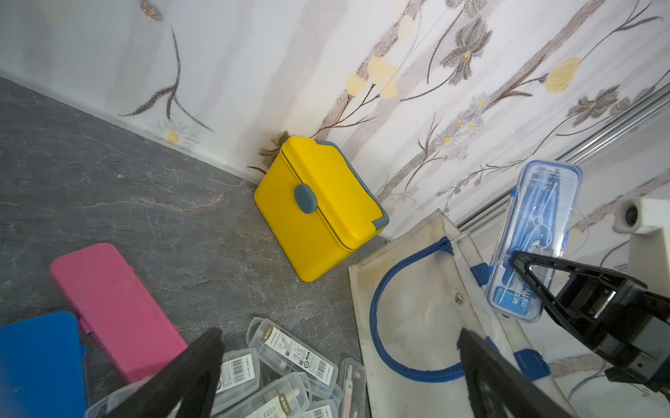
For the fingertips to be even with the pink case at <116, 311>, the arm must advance 10.1 cm.
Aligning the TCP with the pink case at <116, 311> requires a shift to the left.
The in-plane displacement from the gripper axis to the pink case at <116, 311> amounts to 22.3 cm left and 10.4 cm down.
